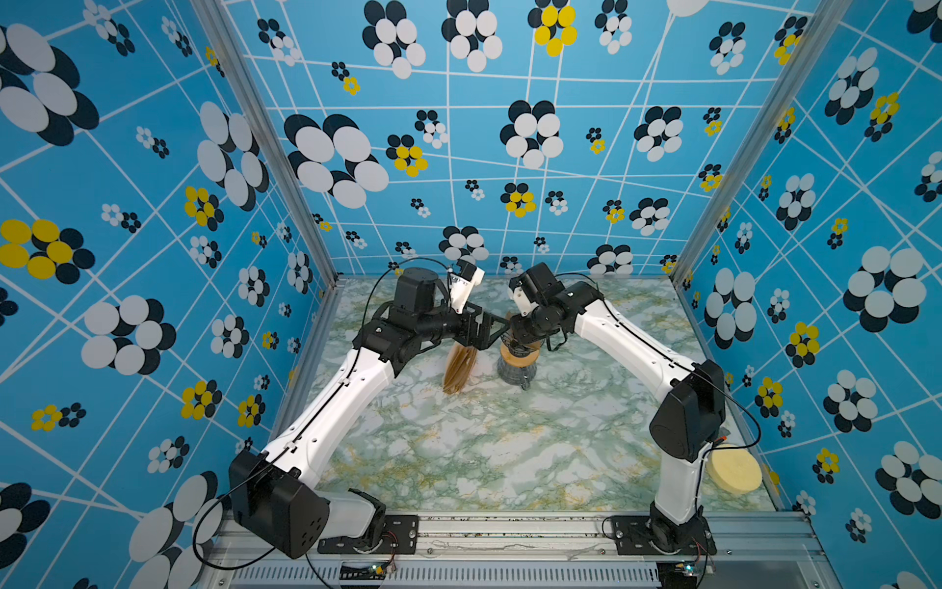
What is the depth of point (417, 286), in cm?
55.0
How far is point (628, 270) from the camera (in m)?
1.25
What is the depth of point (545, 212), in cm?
108.5
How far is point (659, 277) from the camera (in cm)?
125.5
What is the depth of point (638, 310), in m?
1.14
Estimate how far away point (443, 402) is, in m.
0.95
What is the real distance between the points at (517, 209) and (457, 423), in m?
0.63
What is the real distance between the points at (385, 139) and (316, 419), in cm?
73.6
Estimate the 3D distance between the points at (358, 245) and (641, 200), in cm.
87.9
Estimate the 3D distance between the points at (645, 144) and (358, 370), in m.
0.88
